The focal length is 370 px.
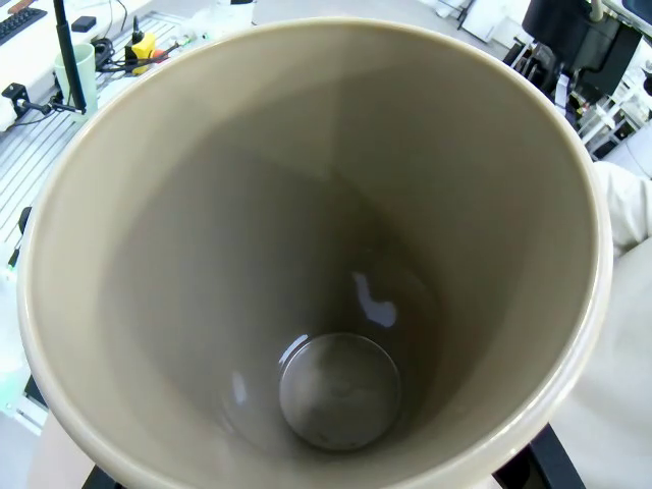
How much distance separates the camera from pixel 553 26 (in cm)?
20.7

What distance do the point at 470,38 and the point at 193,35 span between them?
3.481m

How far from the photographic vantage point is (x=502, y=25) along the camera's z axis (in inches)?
126.33

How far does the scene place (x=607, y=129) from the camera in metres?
2.620

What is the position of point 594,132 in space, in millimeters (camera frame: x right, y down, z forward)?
(2361, -1078, 2606)

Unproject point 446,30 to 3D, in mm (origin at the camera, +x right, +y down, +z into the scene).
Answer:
(1160, -2241, 3127)

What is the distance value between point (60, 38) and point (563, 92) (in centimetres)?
67.0

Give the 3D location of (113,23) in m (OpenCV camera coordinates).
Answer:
(-0.585, -0.616, 0.735)

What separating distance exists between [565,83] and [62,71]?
2.501 ft

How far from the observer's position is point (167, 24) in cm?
84.2

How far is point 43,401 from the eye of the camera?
0.386m

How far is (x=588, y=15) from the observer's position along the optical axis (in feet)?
0.590

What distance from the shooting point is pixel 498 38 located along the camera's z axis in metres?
3.337

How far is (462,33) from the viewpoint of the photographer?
322.7cm

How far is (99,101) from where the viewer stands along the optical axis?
0.613 m
